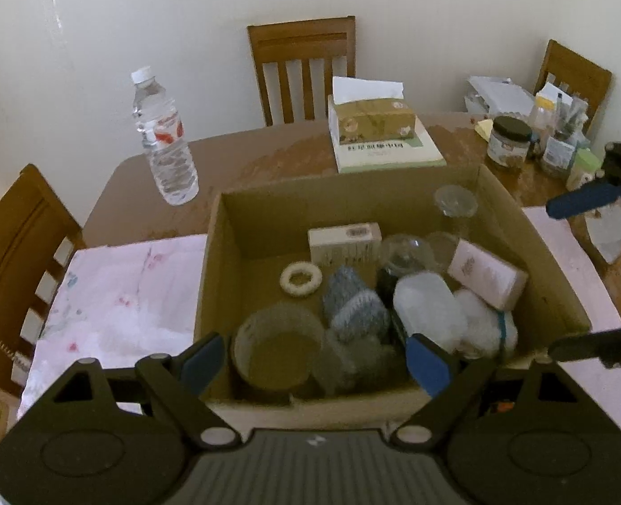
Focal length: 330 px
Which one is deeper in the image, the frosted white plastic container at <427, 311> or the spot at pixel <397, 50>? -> The spot at pixel <397, 50>.
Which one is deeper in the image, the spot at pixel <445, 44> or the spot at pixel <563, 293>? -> The spot at pixel <445, 44>.
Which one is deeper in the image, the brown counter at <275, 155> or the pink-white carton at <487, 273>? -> The brown counter.
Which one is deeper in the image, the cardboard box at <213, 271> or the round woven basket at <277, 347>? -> The round woven basket.
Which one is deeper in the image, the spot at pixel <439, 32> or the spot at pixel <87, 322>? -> The spot at pixel <439, 32>.
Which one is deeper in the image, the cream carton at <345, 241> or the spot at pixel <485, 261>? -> The cream carton at <345, 241>.
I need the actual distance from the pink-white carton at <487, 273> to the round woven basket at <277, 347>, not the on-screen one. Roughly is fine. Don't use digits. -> Twenty-one centimetres.
